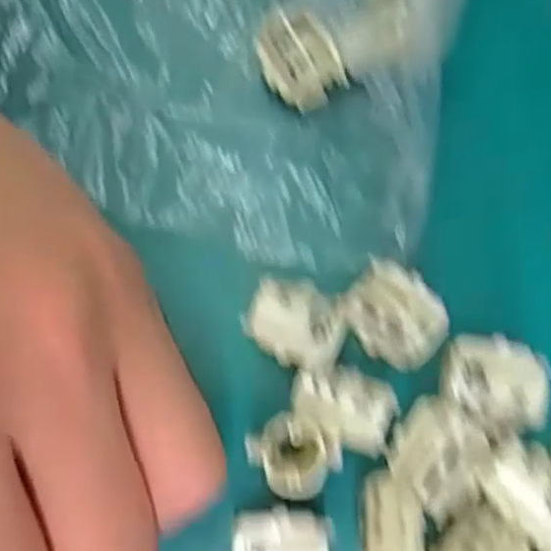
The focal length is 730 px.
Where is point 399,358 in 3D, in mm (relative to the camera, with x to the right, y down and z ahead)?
(29, 20, 174)

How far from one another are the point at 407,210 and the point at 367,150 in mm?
19

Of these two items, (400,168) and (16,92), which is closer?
(400,168)

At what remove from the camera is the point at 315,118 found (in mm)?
189

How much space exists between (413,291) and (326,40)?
67mm

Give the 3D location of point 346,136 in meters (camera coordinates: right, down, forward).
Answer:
(0.018, -0.036, 0.185)

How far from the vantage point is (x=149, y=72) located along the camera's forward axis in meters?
0.192

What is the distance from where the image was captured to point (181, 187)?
18.9 cm

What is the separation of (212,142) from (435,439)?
93 millimetres

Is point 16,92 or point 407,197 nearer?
point 407,197

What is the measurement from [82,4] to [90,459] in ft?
0.415

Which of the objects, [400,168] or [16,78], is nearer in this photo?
[400,168]

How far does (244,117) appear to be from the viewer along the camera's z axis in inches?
7.52

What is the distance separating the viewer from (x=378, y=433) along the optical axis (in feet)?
0.543

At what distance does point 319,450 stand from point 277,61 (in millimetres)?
97

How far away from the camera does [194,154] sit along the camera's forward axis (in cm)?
19.0

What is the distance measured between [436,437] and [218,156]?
0.290ft

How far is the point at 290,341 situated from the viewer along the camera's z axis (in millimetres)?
171

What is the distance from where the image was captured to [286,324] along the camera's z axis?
0.170 m

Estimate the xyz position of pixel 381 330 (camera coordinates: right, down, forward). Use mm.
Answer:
(25, 13, 173)

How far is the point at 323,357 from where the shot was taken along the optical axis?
0.560ft
